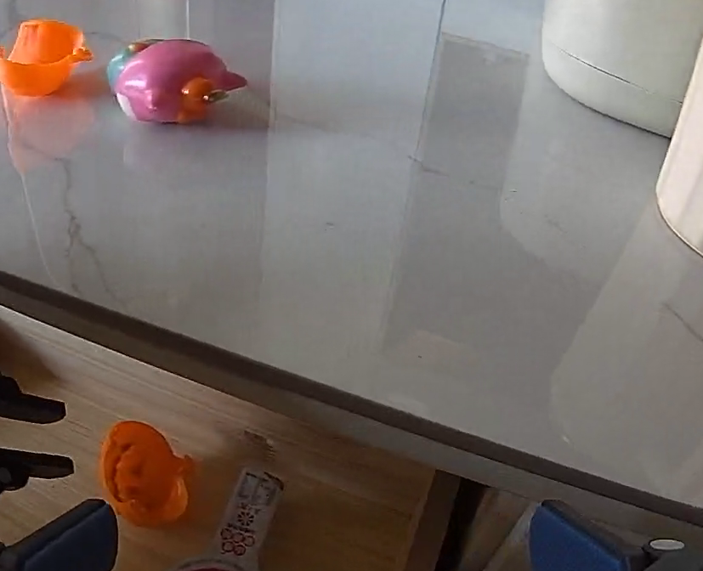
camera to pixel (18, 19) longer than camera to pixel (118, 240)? yes
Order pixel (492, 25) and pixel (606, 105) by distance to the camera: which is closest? pixel (606, 105)
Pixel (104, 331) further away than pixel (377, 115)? no
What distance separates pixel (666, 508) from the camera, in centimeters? 16.9 centimetres
